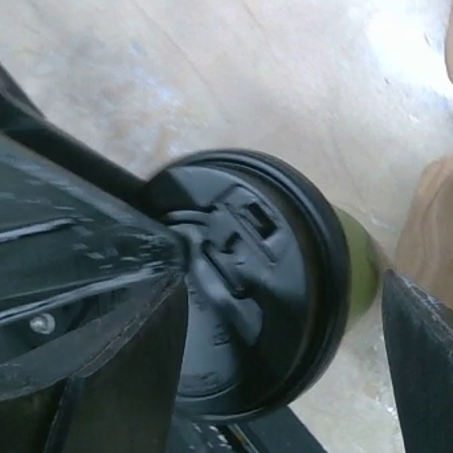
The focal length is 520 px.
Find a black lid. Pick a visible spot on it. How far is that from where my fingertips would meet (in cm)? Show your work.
Where the fingertips would meet: at (282, 284), depth: about 14.9 cm
Black lid: at (269, 262), depth: about 14.9 cm
Forward = object depth - fingertip depth = 14.9 - 14.9 = 0.0 cm
Right of the fingertips: about -0.4 cm
Down from the fingertips: about -0.6 cm
Distance = sqrt(forward^2 + right^2 + down^2) = sqrt(0.0^2 + (-0.4)^2 + (-0.6)^2) = 0.7 cm
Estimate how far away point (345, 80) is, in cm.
27.3
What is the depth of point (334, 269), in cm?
14.8
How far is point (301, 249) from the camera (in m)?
0.144
